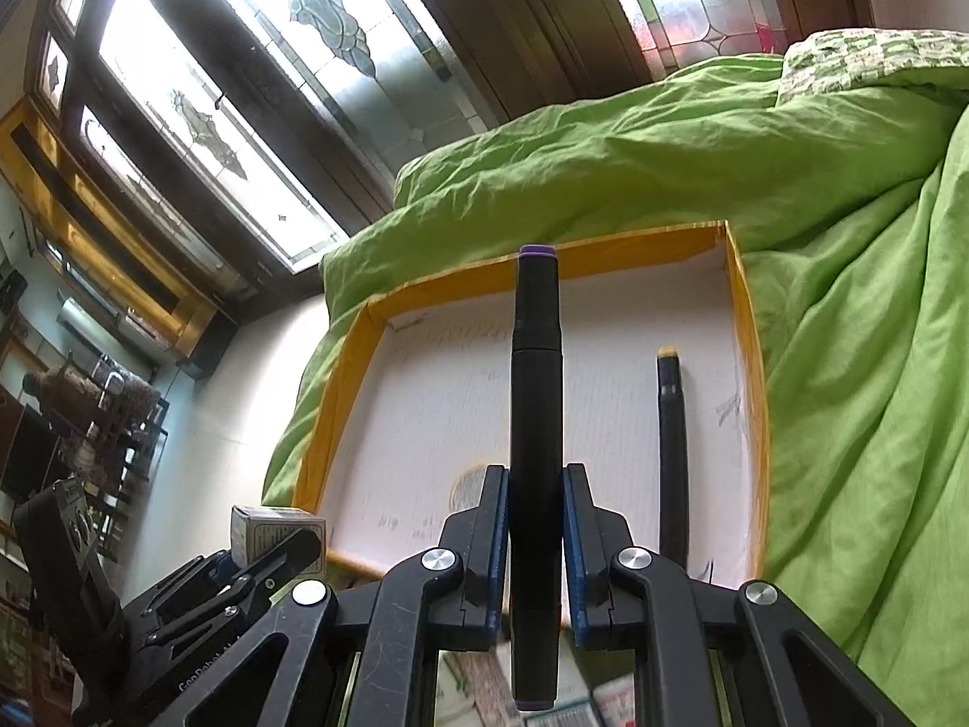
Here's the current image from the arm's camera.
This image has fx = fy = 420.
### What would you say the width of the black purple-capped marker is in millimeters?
Just about 14 millimeters.

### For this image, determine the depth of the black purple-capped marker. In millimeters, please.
The camera is 114 millimeters from the black purple-capped marker.

